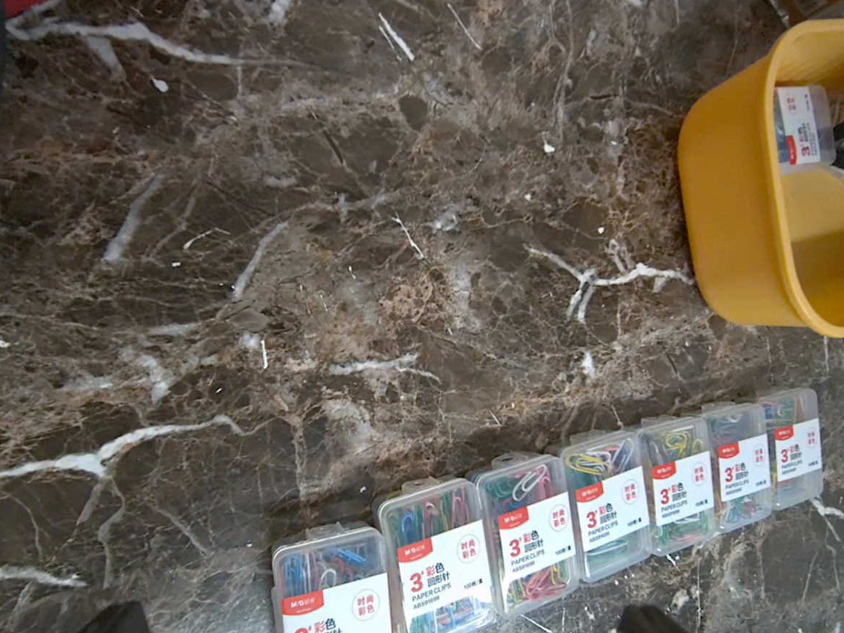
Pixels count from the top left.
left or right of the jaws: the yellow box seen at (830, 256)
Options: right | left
right
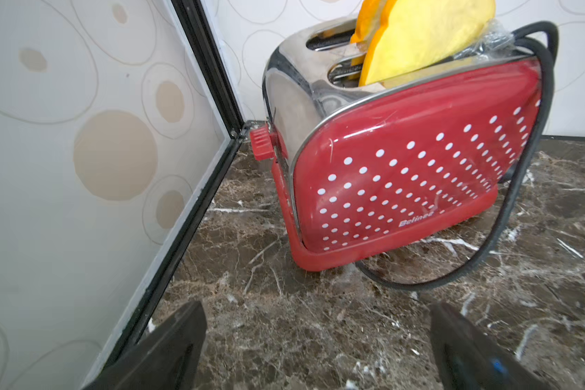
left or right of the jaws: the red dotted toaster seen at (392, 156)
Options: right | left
right
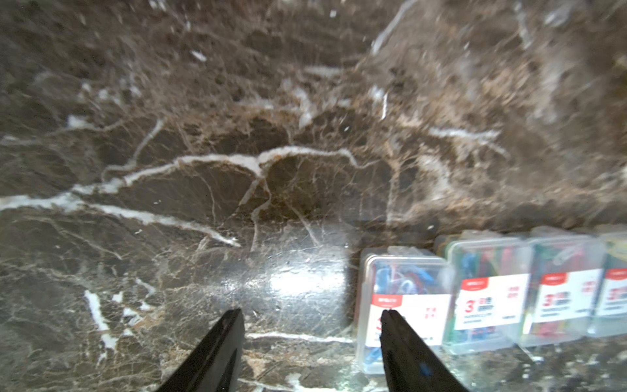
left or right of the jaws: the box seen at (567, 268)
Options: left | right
right
